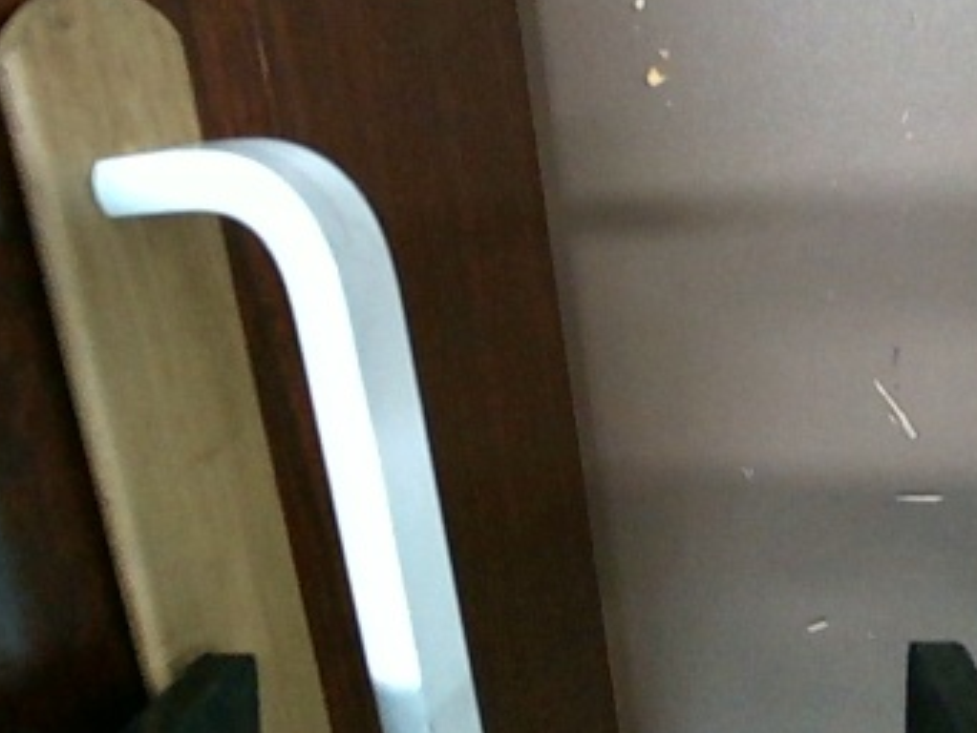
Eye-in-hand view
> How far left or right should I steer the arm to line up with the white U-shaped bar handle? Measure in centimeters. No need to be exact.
The lateral offset of the white U-shaped bar handle from the gripper fingertips is 3 cm left.
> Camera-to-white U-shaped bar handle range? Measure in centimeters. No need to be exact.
The white U-shaped bar handle is at a depth of 13 cm.
